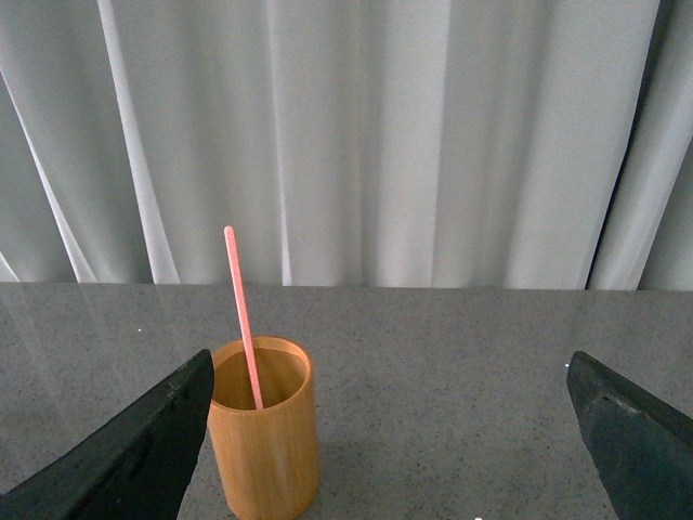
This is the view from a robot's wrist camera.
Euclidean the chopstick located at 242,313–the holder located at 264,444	99 mm.
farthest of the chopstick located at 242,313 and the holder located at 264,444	The chopstick.
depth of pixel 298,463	316 mm.
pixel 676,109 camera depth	504 mm.
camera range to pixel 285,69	495 mm.
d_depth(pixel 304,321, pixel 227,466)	268 mm.
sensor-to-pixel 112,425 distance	73 mm.
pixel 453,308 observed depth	600 mm.
